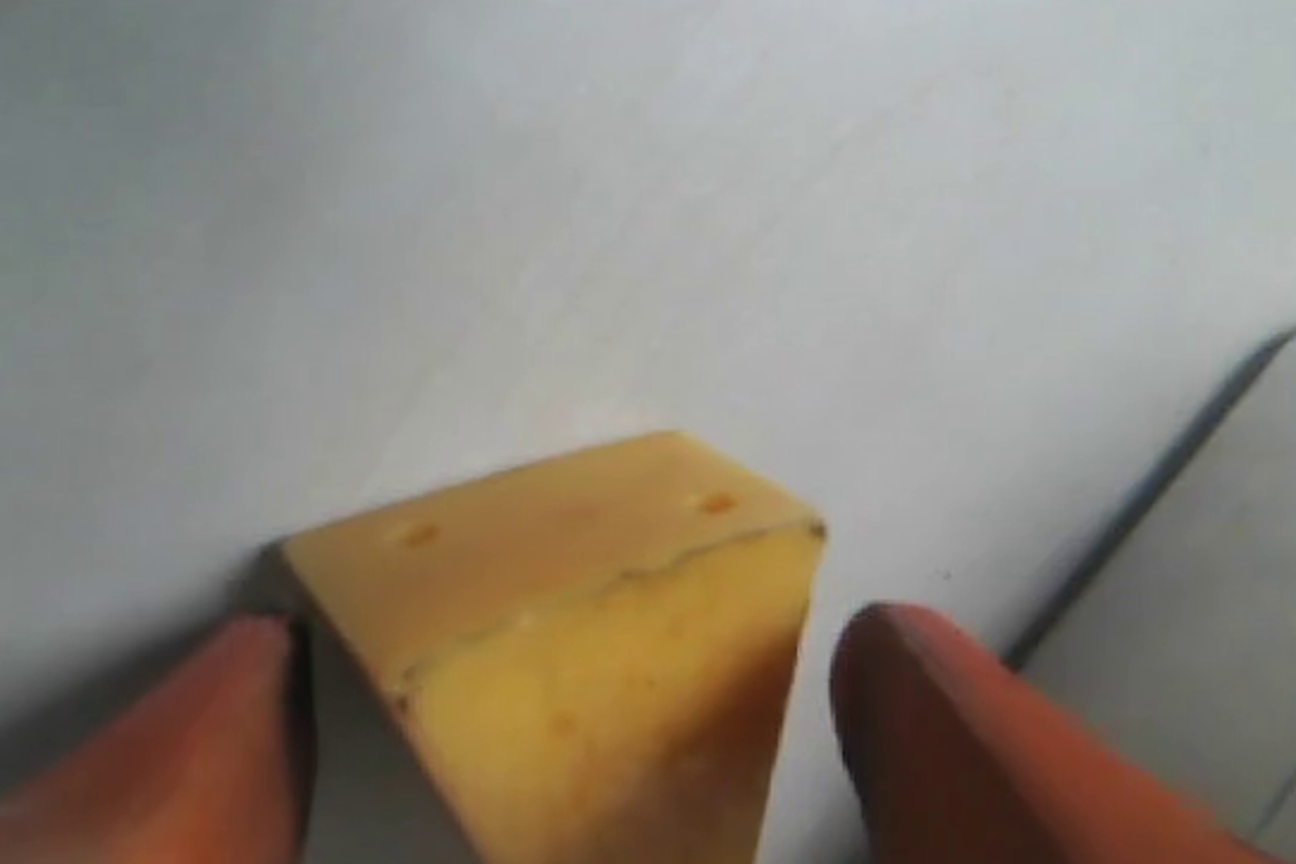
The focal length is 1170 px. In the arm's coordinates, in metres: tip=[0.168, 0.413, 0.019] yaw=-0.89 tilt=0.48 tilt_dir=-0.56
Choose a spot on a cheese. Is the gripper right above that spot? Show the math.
Cheese: pixel (557, 764)
Where the gripper would land: (595, 689)
Gap right in the image ≈ -0.008 m
Gap up in the image ≈ -0.001 m
Image right, in the arm's axes = (cos(yaw), sin(yaw)) = (cos(-0.89), sin(-0.89)) = (0.629, -0.777)
Image up, in the arm's axes = (-sin(yaw), cos(yaw)) = (0.777, 0.629)
Move = gap right × image right + gap up × image up = -0.008 × (0.629, -0.777) + (-0.001) × (0.777, 0.629) = (-0.006, 0.006) m
Target = tip + move = (0.168, 0.413) + (-0.006, 0.006) = (0.162, 0.419) m
Length of the move = √((-0.006)² + 0.006²) = 0.008 m
Lined up (within 0.02 m)? 0.008 < 0.02, so yes
